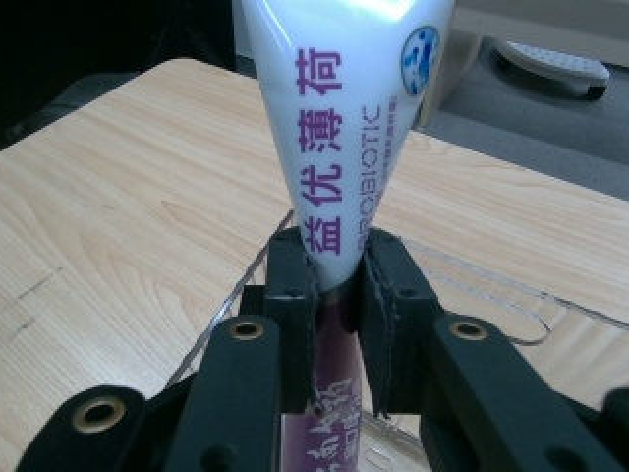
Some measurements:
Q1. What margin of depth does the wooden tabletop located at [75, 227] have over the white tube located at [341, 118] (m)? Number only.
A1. 0.211

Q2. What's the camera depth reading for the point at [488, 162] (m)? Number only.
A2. 0.345

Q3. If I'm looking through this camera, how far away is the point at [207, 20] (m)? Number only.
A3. 1.302

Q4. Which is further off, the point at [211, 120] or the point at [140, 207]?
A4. point at [211, 120]

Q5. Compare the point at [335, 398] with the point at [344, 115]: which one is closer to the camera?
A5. point at [344, 115]

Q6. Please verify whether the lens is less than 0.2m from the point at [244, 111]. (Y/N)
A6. N

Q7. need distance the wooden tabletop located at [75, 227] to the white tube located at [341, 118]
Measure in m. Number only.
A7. 0.271

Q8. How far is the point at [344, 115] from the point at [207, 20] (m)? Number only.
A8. 1.428

